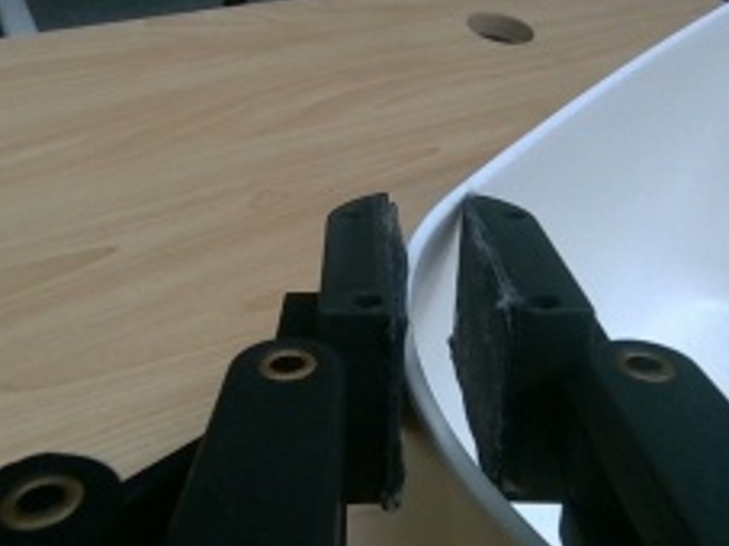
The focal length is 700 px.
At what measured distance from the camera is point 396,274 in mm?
93

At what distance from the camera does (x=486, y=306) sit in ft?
0.288

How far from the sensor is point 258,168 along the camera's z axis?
0.343 metres

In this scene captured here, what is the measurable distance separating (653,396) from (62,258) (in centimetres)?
26.5

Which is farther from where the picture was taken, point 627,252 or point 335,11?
point 335,11

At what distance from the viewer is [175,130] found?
35.7cm

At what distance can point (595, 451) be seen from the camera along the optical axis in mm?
70

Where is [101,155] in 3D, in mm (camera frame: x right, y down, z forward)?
(-127, -57, 334)

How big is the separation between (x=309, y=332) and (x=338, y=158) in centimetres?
27.8

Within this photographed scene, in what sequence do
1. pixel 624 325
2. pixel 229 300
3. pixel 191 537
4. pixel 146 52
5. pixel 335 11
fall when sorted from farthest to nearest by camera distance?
pixel 335 11, pixel 146 52, pixel 229 300, pixel 624 325, pixel 191 537

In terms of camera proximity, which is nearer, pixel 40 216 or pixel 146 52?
pixel 40 216

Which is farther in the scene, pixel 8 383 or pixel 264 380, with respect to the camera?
pixel 8 383

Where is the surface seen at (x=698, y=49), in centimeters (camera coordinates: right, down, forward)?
(10.1, -6.8, 20.7)

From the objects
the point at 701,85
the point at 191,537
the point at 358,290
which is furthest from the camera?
the point at 701,85

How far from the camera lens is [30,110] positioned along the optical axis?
1.156 feet

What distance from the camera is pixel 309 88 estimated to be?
1.325 feet

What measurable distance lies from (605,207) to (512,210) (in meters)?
0.116

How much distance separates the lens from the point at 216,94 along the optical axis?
0.385m

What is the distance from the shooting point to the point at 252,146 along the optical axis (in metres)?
0.355

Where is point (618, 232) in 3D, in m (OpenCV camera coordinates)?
(0.082, -0.013, 0.225)

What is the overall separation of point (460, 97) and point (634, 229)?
21.0 centimetres

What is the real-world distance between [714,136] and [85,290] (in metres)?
0.241

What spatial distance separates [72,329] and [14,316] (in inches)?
0.89
